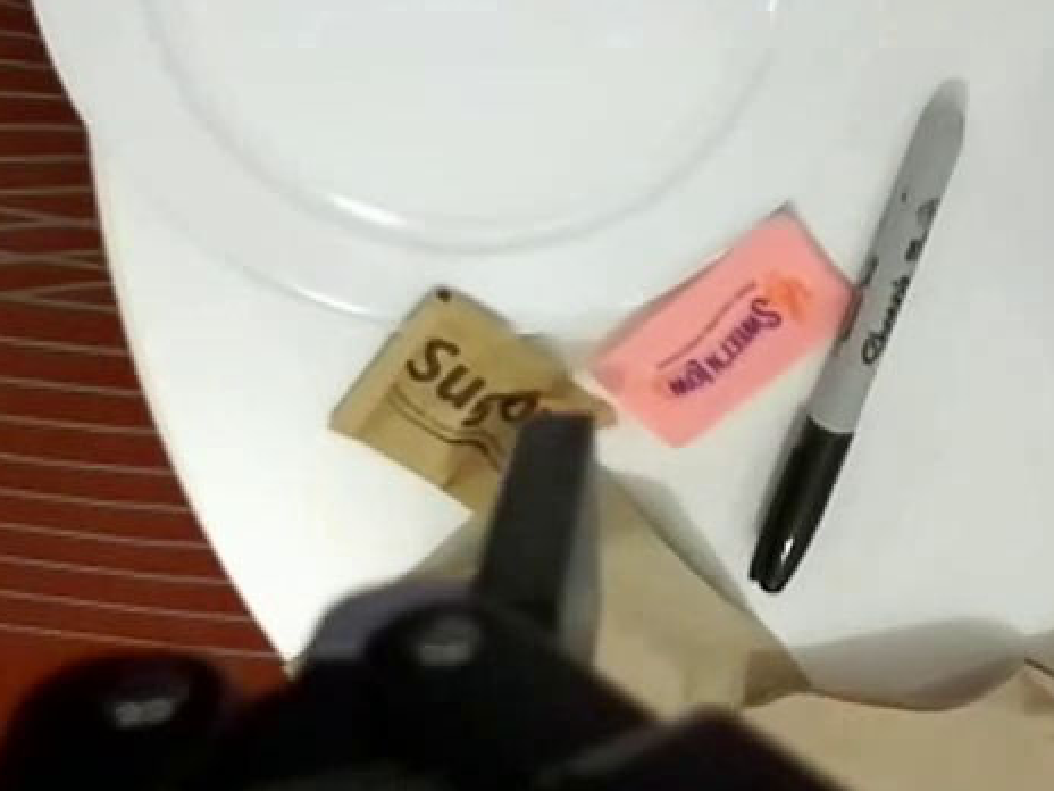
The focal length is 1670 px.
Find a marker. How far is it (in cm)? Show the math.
Pixel: (800, 492)
Endpoints: (763, 587), (962, 84)
Span in pixels = √((962 − 763)² + (587 − 84)²) = 541 px
True span ≈ 13.9 cm
Distance = focal length × true span / span in pixels = 1670 × 13.9 / 541 = 42.9 cm
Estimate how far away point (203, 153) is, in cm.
36.9
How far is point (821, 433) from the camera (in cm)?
41.9
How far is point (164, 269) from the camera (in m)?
0.38
